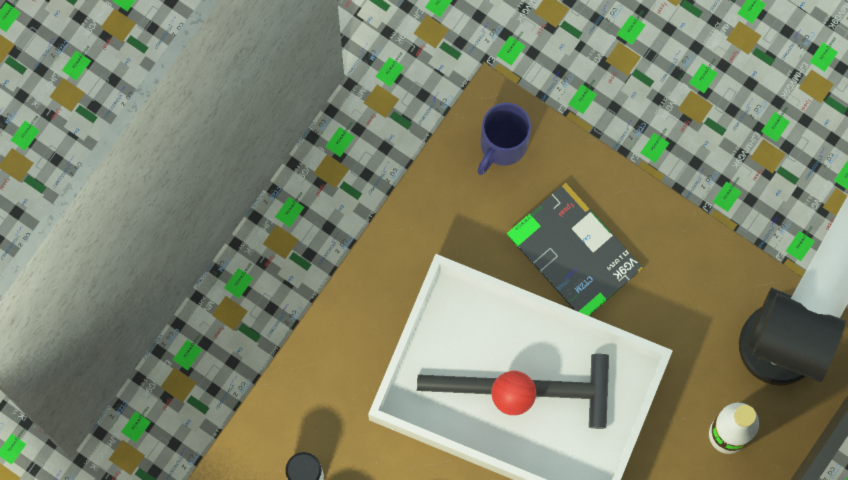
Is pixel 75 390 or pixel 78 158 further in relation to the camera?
pixel 78 158

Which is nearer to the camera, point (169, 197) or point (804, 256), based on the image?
point (169, 197)

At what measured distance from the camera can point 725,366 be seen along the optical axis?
4.694m

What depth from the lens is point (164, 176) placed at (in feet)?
15.426

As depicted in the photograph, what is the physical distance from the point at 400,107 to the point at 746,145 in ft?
2.060

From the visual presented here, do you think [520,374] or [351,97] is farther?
[351,97]

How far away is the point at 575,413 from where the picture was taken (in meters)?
4.677

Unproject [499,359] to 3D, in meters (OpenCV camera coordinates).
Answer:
(0.114, 0.180, 4.691)

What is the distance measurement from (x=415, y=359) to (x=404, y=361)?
1.7cm

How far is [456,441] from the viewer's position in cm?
466.9

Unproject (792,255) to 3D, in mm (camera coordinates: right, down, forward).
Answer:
(660, 28, 5588)

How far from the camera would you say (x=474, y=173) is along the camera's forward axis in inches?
186.78

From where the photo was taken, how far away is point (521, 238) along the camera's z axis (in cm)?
471.2

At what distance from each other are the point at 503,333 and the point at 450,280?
11.4 cm

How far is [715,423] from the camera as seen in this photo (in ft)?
15.020

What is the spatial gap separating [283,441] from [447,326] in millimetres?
301

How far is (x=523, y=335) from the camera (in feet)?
15.412
